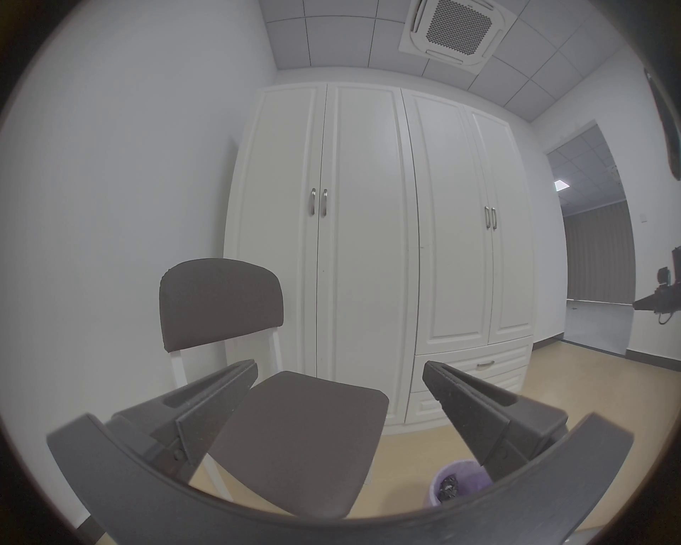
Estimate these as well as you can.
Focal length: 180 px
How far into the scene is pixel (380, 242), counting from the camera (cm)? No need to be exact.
69 centimetres
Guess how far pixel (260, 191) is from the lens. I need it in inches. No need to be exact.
27 inches
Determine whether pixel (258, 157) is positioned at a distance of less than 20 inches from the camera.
No
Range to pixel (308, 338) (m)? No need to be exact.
0.68 metres
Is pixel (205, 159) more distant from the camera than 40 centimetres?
Yes
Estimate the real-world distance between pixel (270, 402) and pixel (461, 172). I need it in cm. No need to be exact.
115 centimetres
